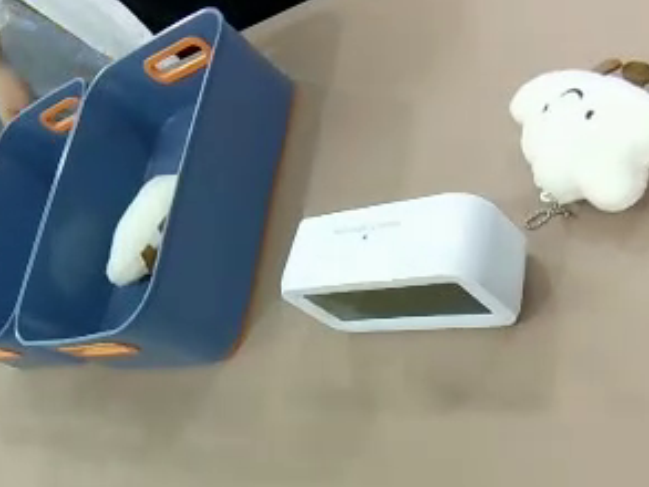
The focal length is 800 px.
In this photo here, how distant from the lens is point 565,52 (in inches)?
19.41

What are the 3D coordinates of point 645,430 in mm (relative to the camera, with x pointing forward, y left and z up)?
(365, -159, -87)

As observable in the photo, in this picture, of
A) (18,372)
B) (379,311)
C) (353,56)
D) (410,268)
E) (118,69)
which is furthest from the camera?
(18,372)

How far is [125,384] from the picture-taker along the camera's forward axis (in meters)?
0.673

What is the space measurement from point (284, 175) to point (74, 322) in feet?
0.760

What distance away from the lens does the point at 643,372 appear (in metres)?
0.378

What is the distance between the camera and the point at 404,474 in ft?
1.469

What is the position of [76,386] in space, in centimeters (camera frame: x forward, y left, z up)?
(72.4, 23.4, -13.4)

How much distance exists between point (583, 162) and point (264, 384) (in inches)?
10.68

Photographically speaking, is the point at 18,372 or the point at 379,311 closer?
the point at 379,311

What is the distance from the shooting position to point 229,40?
1.974 feet

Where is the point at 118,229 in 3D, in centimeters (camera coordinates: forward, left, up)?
(68.0, 17.8, 1.4)

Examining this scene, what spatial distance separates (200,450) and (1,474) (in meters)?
0.321

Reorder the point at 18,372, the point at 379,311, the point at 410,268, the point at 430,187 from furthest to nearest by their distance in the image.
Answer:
the point at 18,372, the point at 430,187, the point at 379,311, the point at 410,268

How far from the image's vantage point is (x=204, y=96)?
1.884 feet

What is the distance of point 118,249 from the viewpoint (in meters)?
0.663

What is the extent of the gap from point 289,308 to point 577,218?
22.0cm

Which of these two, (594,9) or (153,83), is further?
(153,83)

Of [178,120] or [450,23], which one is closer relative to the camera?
[450,23]

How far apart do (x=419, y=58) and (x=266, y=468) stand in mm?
313

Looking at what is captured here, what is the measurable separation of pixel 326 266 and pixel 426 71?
0.198 meters

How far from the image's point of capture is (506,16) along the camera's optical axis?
0.542 meters

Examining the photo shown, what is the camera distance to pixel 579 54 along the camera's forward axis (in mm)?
485
